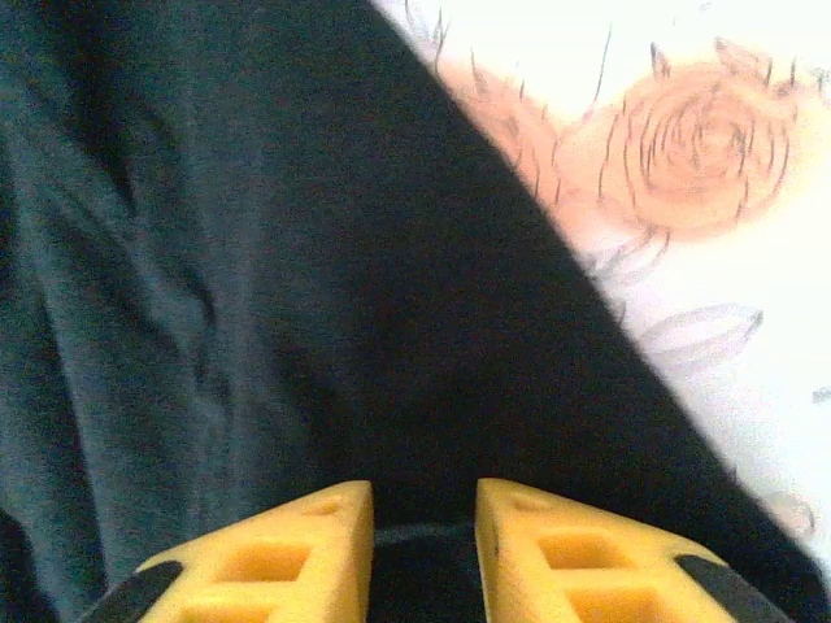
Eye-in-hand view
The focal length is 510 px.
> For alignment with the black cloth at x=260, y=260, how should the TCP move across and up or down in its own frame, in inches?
Left 1.3 in, up 1.5 in.
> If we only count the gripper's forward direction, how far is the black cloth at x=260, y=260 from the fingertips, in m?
0.029 m.
